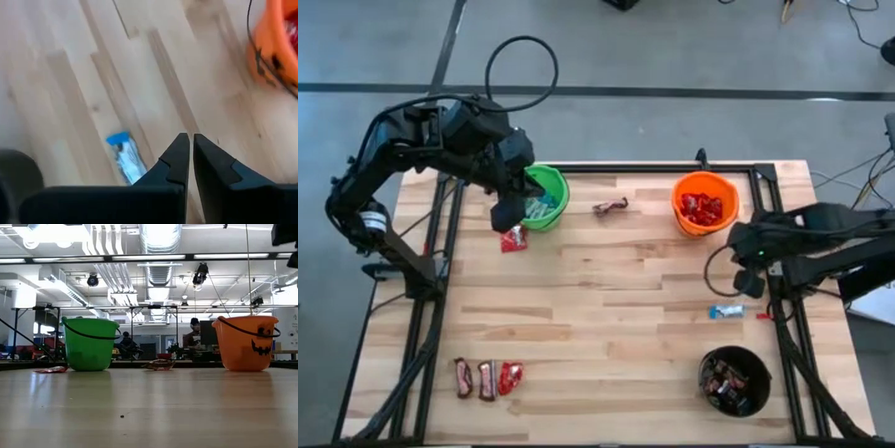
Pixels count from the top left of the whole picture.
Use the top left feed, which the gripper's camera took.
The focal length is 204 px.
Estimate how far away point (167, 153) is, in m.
0.08
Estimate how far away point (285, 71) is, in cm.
16.4
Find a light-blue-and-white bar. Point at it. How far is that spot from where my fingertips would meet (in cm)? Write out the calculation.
Where the fingertips would meet: at (195, 145), depth ≈ 10.9 cm
Light-blue-and-white bar: at (126, 156), depth ≈ 26.1 cm
Forward = object depth − fingertip depth = 26.1 − 10.9 = 15.2 cm
Right of the fingertips ≈ -7.5 cm
Down from the fingertips ≈ 4.0 cm
Distance = √(forward² + right² + down²) = √(15.2² + (-7.5)² + 4.0²) = 17.4 cm
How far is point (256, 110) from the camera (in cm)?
28.5
